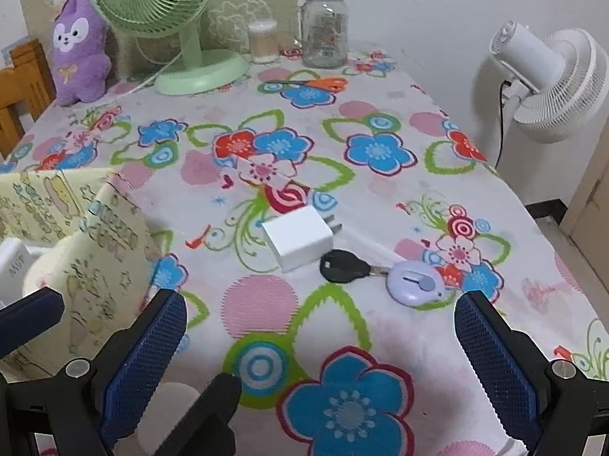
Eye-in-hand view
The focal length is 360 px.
Which of these two is further from the camera: the white charger at column 298, row 237, the white floor fan? The white floor fan.
Jaw opening for the white charger at column 298, row 237 (inches)? No need to be exact. 2in.
